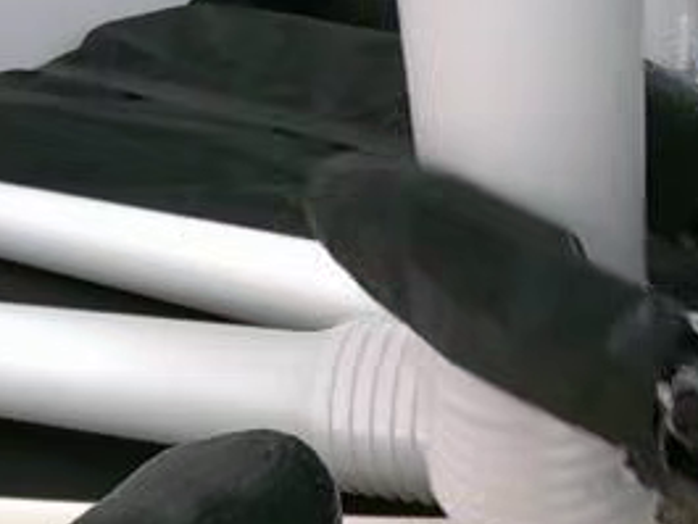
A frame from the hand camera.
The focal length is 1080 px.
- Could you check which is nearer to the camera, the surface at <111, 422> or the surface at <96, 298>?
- the surface at <111, 422>
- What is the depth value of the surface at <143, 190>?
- roughly 49 centimetres
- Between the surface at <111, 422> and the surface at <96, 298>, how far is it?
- roughly 13 centimetres
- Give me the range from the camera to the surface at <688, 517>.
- roughly 17 centimetres
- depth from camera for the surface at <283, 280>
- roughly 36 centimetres
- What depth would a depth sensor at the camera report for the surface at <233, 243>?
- roughly 37 centimetres
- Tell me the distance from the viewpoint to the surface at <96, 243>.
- roughly 39 centimetres
